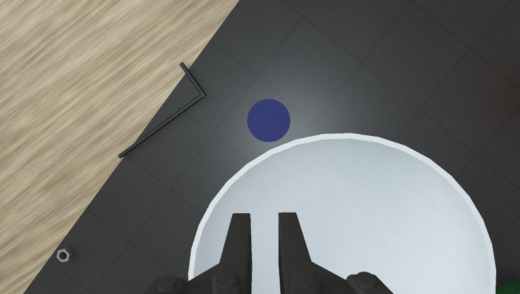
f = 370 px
Question: Is the robot's tool lined up with the bowl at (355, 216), allowing 4cm of error? Yes or no?
Answer: no

Question: For the cap, what's the left/right correction for the gripper? Use a full sentence.
Answer: With respect to the gripper tips, the lateral displacement of the cap is 0.4cm right.

Question: What's the fingertip-to-target distance if the target is the hex key? Use a full sentence.
Answer: The gap between the jaw tips and the hex key is about 17.3cm.

Question: Fingertips to the nut: how far? Use a full sentence.
Answer: Measured at the fingertips, my distance to the nut is 23.8cm.

